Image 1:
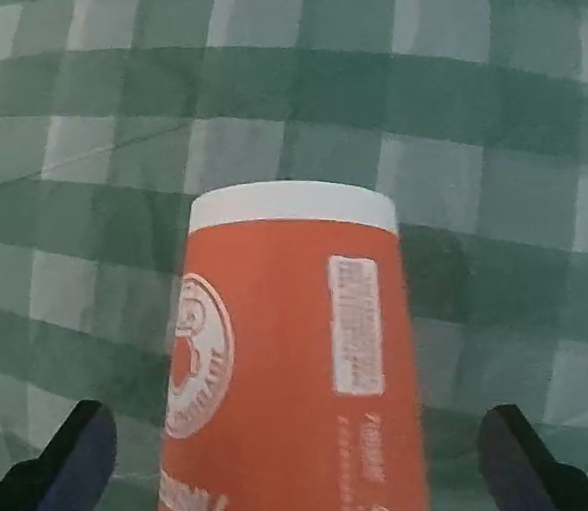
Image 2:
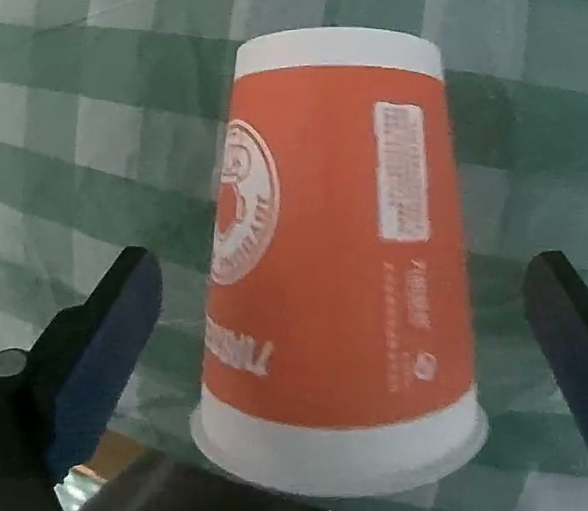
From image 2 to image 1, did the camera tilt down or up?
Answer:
up
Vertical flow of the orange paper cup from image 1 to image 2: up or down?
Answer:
up
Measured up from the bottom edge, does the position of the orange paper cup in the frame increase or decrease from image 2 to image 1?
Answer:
decrease
